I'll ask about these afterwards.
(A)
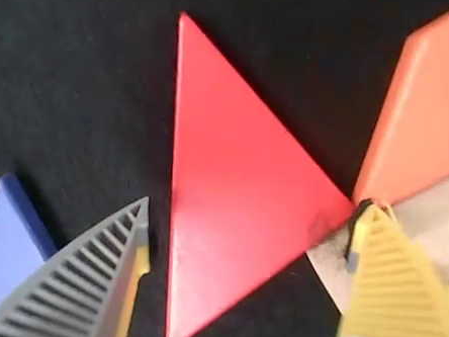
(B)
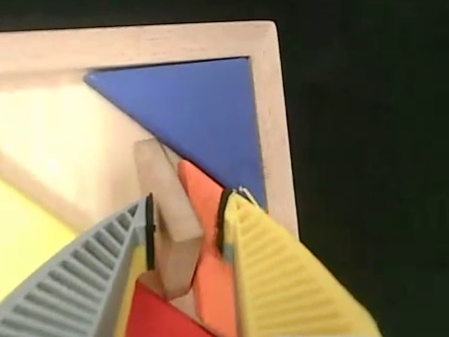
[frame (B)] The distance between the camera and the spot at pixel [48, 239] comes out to 12 cm.
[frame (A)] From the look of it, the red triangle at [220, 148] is 12 cm from the camera.
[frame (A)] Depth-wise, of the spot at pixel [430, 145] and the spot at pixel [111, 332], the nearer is the spot at pixel [111, 332].
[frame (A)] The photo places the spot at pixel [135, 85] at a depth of 12 cm.
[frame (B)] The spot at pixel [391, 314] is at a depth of 18 cm.
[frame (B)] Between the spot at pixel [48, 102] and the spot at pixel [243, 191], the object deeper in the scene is the spot at pixel [243, 191].
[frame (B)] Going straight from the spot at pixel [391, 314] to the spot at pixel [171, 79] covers 12 cm.
